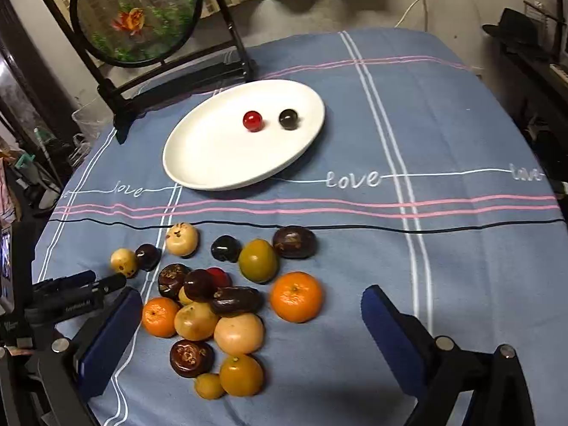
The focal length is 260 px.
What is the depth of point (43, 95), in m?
1.071
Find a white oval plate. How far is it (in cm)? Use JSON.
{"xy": [213, 157], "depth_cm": 39.5}
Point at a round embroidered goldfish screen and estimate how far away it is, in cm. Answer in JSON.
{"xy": [134, 3], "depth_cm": 35.5}
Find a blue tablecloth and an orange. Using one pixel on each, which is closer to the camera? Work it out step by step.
Blue tablecloth: at (448, 276), depth ~ 18.7 cm
Orange: at (295, 296), depth ~ 21.1 cm
Depths: 18.7 < 21.1
Closer: blue tablecloth
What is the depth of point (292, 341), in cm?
21.5
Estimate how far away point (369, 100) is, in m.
0.347
